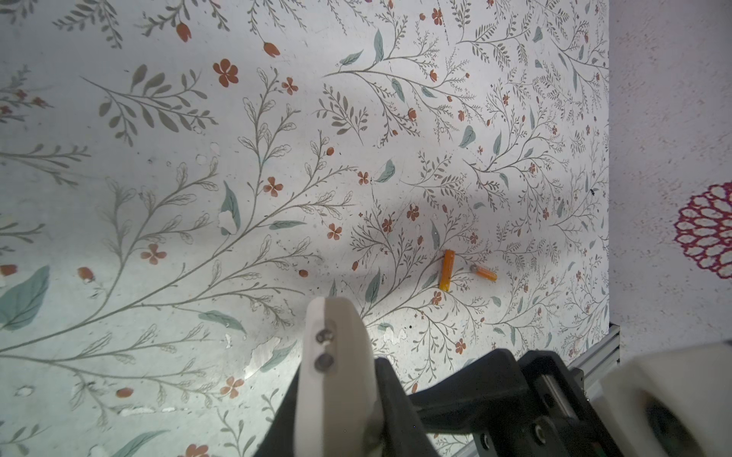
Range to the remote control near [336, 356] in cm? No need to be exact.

Roughly 7 cm

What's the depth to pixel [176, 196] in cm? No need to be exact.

Roughly 17 cm

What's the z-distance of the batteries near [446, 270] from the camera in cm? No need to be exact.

Roughly 28 cm

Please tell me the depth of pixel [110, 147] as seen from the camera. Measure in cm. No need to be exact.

Roughly 15 cm

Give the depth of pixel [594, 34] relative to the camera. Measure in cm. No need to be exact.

Roughly 47 cm

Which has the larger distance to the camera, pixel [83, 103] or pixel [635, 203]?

Pixel [635, 203]

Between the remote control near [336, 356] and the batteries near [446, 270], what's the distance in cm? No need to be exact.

Roughly 24 cm

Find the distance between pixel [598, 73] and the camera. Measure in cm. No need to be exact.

Roughly 48 cm

